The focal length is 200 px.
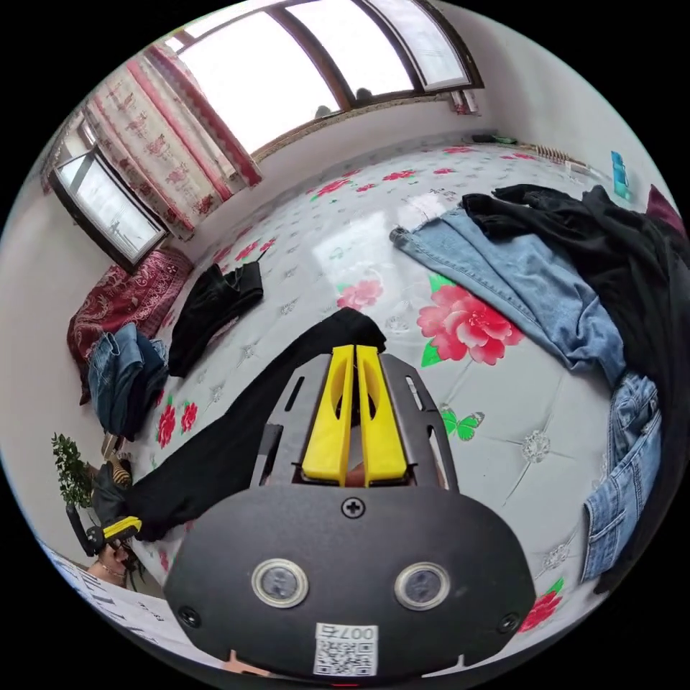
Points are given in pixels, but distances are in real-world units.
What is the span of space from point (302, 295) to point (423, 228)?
0.884ft

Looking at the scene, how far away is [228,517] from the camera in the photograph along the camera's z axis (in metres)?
0.038

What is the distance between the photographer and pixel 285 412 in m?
0.077

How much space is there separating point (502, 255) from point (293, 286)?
0.382m

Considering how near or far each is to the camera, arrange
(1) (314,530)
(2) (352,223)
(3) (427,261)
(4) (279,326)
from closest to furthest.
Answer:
1. (1) (314,530)
2. (3) (427,261)
3. (4) (279,326)
4. (2) (352,223)

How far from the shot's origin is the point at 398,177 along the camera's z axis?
1.821 ft

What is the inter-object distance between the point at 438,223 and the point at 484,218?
9.8cm

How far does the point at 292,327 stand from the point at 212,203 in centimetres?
123.9

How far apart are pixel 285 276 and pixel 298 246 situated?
0.443 feet

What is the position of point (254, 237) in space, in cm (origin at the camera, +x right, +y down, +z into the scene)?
(-42.4, -51.9, 78.0)

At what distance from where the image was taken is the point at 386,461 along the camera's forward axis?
60 mm

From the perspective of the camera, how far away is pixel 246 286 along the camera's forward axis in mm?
445

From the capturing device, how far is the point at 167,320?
857 mm

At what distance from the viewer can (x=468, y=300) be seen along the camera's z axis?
224 mm

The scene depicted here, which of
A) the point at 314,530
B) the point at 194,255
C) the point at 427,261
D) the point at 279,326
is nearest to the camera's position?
the point at 314,530

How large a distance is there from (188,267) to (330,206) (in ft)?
4.129

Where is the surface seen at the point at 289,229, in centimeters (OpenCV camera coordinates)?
(-20.6, -43.0, 62.2)

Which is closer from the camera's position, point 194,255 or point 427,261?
point 427,261

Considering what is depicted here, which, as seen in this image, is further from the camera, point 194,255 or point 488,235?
point 194,255

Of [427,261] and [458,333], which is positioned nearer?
[458,333]

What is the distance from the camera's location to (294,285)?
39.7 cm

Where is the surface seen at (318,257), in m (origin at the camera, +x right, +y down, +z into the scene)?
(-0.064, -0.208, 0.418)

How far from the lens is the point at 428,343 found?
8.64 inches
